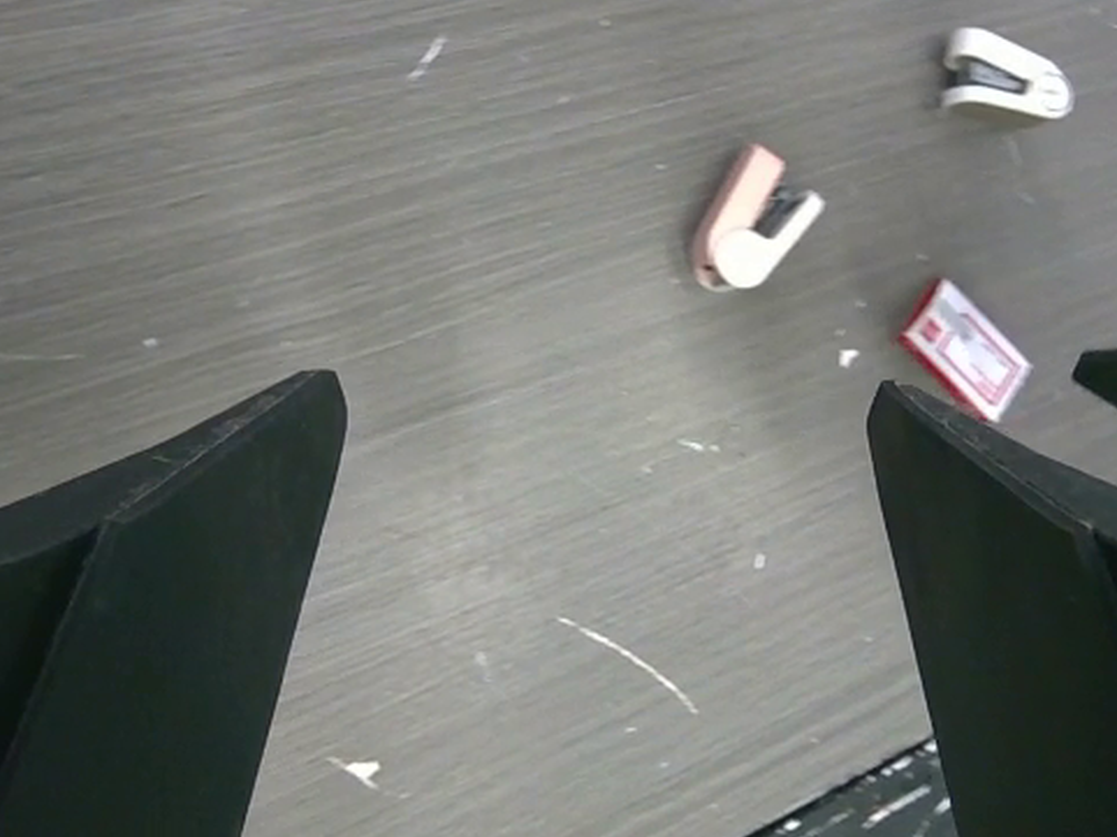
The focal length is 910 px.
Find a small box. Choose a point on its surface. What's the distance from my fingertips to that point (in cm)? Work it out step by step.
Where the fingertips would meet: at (603, 392), depth ~ 14.9 cm
Small box: at (948, 332), depth ~ 45.9 cm
Ahead = object depth - fingertip depth = 45.9 - 14.9 = 31.0 cm
Right of the fingertips ~ 17.0 cm
Down from the fingertips ~ 0.5 cm
Distance = sqrt(ahead**2 + right**2 + down**2) = sqrt(31.0**2 + 17.0**2 + 0.5**2) = 35.4 cm
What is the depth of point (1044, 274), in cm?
48.9
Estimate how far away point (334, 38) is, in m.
0.376
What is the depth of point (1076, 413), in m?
0.490
